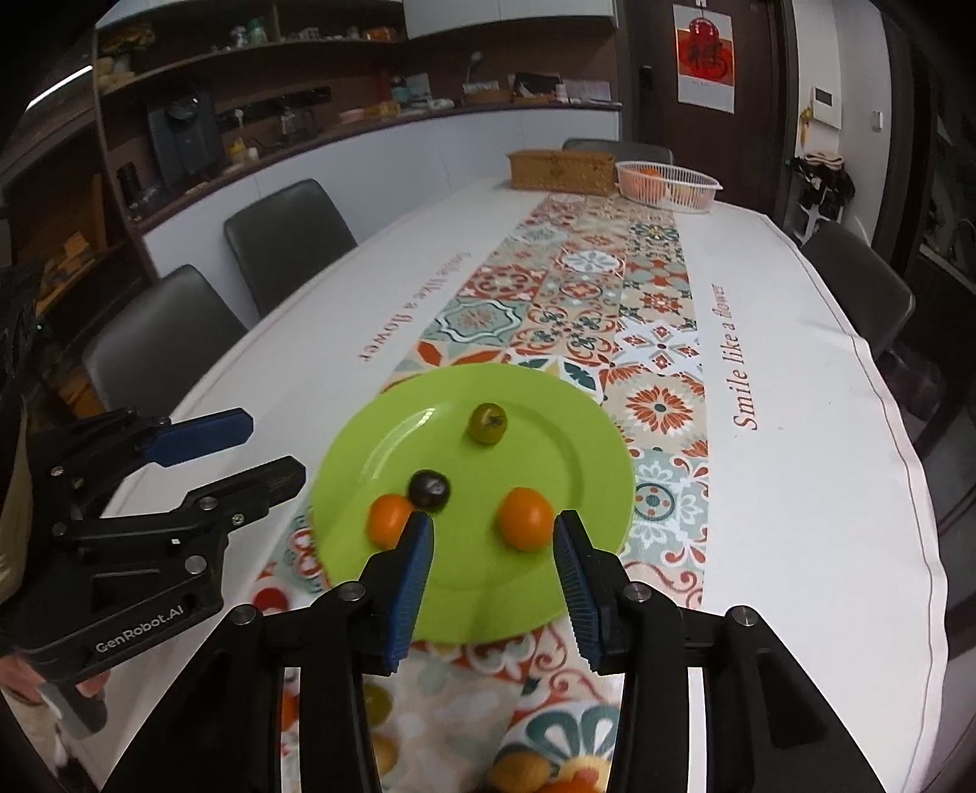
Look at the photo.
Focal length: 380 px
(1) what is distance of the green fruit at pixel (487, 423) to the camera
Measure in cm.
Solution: 26.3 cm
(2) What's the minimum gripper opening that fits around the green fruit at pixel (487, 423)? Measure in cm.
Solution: 2.7 cm
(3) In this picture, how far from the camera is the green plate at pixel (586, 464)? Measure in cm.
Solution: 24.6 cm
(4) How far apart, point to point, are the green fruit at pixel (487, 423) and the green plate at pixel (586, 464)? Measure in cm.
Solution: 7.4 cm
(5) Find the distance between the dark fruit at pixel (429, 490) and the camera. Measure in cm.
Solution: 23.1 cm
